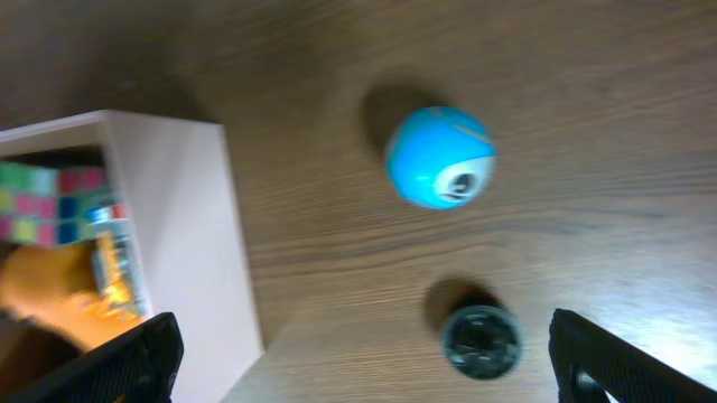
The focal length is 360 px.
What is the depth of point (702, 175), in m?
0.215
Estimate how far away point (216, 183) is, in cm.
27.1
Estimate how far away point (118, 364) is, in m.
0.072
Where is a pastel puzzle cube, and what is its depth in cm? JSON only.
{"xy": [48, 195], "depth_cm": 25.0}
